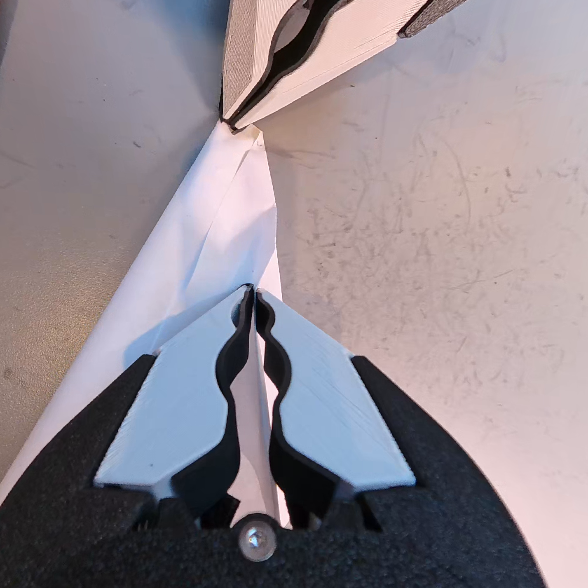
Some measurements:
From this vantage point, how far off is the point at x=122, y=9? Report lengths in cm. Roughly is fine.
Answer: 13
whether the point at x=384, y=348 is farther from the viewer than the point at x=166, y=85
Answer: yes
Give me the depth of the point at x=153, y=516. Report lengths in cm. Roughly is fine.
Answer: 5
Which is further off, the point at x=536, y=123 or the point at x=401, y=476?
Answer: point at x=536, y=123
